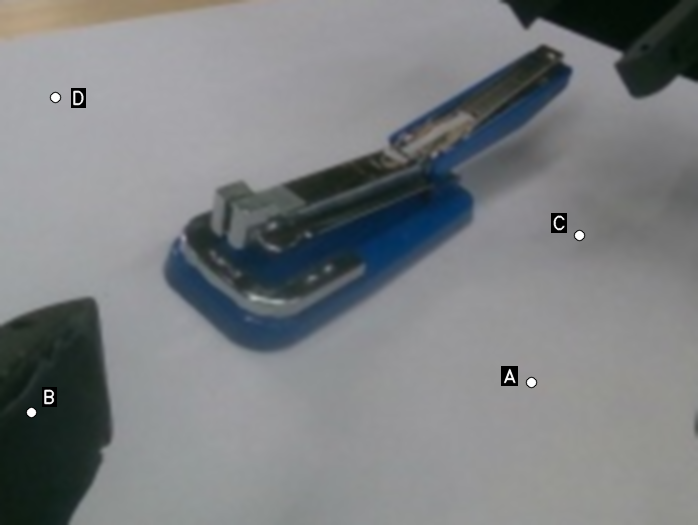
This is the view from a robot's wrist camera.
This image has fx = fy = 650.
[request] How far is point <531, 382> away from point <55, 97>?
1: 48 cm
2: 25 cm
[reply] 2
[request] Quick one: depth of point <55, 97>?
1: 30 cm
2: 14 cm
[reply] 1
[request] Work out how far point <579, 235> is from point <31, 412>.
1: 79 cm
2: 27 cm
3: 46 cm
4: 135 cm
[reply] 2
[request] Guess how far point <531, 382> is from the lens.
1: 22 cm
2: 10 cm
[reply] 1
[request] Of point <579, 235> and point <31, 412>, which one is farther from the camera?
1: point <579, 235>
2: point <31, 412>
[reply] 1
